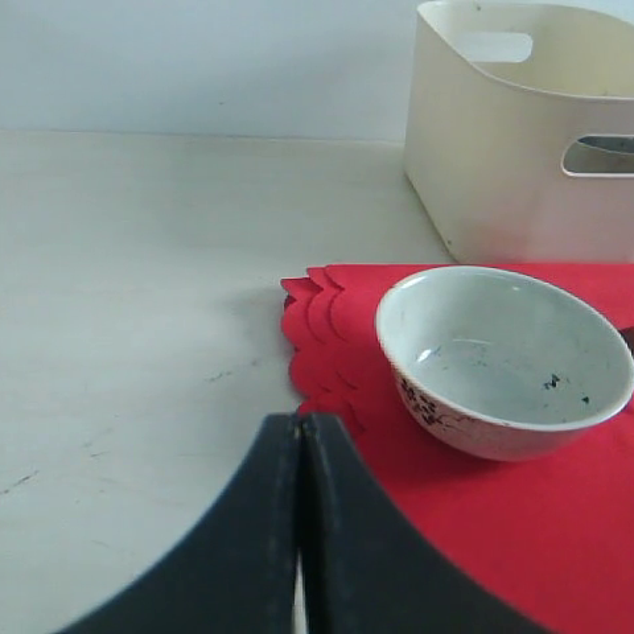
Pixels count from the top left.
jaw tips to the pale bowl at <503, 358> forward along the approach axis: 22 centimeters
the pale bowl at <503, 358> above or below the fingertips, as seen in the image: above
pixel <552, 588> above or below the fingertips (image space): below
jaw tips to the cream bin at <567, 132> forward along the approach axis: 29 centimeters
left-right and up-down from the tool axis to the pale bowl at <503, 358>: right: 11 centimeters, then down: 9 centimeters
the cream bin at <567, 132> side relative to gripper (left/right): right
